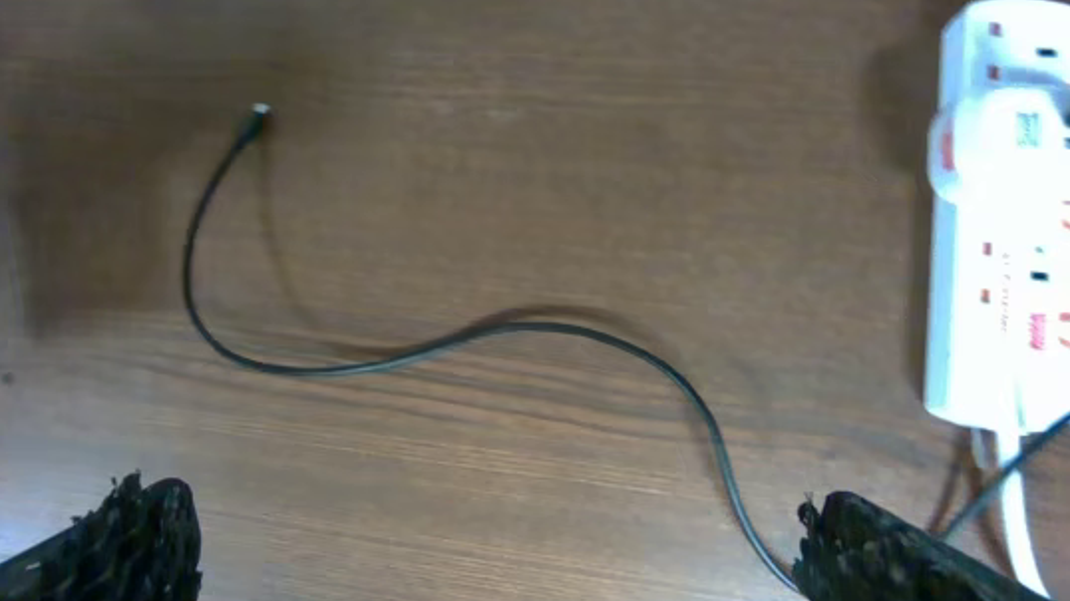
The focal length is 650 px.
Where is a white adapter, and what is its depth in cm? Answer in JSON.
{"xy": [1027, 172], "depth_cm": 27.3}
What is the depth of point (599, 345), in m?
0.340
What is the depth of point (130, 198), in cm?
38.5
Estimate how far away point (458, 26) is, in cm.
37.5
